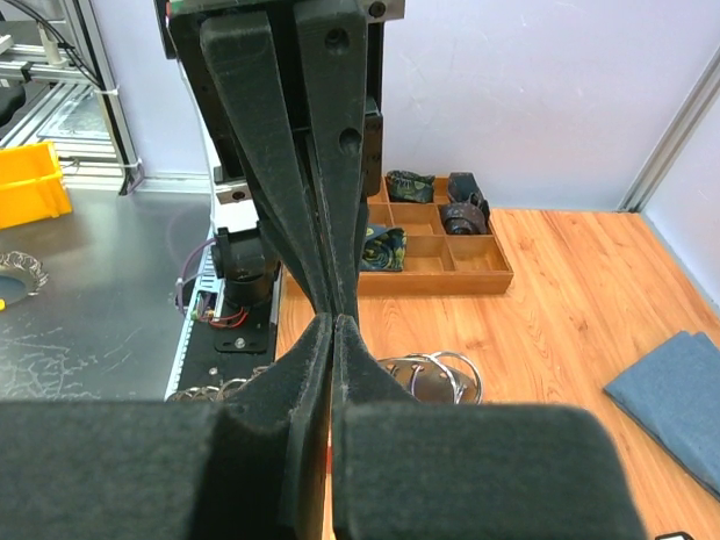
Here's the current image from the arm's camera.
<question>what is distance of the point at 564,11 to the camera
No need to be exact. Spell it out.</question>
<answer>Seventy centimetres</answer>
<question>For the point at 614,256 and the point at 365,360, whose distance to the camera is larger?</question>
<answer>The point at 614,256</answer>
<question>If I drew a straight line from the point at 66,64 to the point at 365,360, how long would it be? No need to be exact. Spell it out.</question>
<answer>One hundred thirty-eight centimetres</answer>
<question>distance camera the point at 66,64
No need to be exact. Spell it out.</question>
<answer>One hundred thirteen centimetres</answer>
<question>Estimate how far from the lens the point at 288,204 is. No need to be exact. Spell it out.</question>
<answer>Sixteen centimetres</answer>
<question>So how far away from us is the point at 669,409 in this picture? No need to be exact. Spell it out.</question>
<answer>Fifty-nine centimetres</answer>
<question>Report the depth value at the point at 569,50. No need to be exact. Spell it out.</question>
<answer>Seventy-four centimetres</answer>
